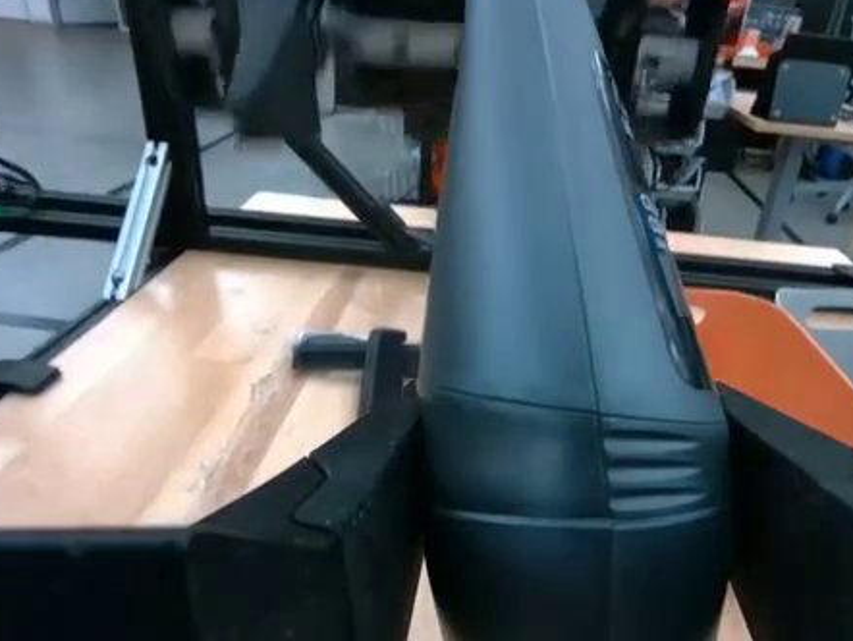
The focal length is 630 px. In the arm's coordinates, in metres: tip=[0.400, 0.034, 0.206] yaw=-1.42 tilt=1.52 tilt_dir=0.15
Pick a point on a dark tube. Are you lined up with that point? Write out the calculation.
Dark tube: at (554, 236)
Going straight down, the gripper lands at: (559, 405)
Offset right in the picture ≈ -0.005 m
Offset up in the picture ≈ -0.014 m, after correcting for the viewing angle (in raw pixels, the point is above the landing spot)
Picture right, in the arm's axes = (cos(yaw), sin(yaw)) = (cos(-1.42), sin(-1.42)) = (0.150, -0.989)
Picture up, in the arm's axes = (-sin(yaw), cos(yaw)) = (0.989, 0.150)
Move = offset right × picture right + offset up × picture up = -0.005 × (0.150, -0.989) + (-0.014) × (0.989, 0.150) = (-0.015, 0.003) m
Goal = tip + move = (0.400, 0.034) + (-0.015, 0.003) = (0.385, 0.037) m
Distance to move = √((-0.015)² + 0.003²) = 0.015 m
Lined up (within 0.02 m)? 0.015 < 0.02, so yes
